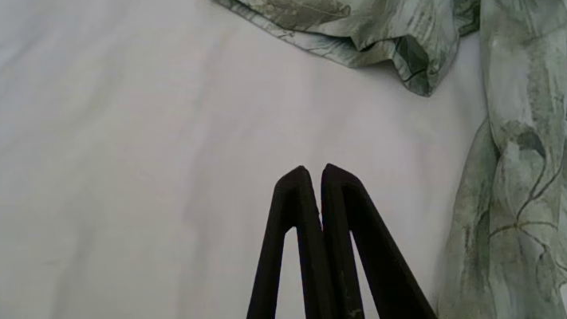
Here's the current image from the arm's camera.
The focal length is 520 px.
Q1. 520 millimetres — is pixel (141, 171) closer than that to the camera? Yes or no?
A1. yes

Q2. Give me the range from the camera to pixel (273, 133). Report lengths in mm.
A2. About 292 millimetres from the camera.

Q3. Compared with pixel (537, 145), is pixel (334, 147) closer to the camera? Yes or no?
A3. no

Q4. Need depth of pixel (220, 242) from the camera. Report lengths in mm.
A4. Roughly 259 millimetres from the viewpoint.

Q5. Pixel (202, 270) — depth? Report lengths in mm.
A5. 253 millimetres from the camera.

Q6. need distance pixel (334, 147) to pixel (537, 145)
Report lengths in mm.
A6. I'd say 99 millimetres.

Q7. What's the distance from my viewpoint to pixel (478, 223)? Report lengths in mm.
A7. That's 250 millimetres.

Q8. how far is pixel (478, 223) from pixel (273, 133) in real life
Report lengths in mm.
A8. roughly 117 millimetres

